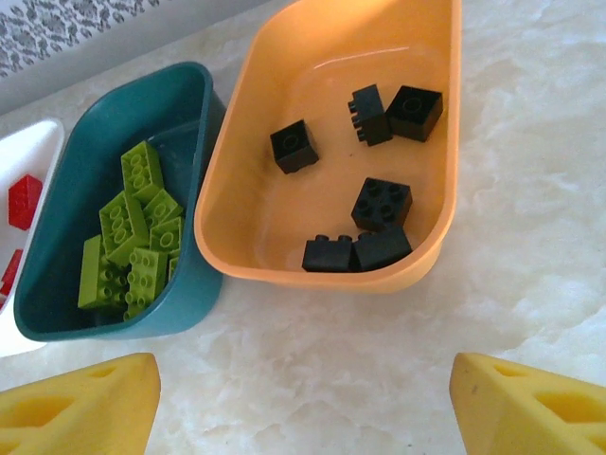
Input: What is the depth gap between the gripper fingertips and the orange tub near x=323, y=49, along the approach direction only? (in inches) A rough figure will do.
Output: 12
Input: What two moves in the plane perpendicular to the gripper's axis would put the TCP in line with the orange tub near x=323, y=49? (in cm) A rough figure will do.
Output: right: 2; up: 7
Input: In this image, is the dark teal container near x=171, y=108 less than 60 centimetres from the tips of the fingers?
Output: Yes.
